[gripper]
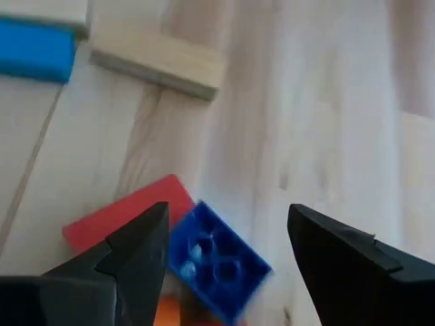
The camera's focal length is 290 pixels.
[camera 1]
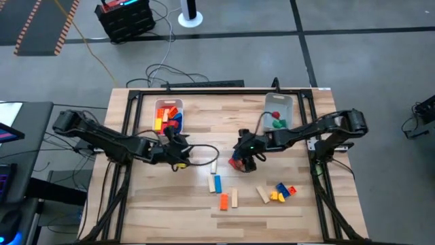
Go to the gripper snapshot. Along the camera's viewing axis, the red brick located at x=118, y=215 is 133 mm out.
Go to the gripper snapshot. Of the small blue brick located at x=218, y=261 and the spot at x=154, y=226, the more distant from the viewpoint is the small blue brick located at x=218, y=261.
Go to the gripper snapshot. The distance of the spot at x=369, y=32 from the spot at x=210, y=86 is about 155 mm.
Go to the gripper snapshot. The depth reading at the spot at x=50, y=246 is 137 mm.
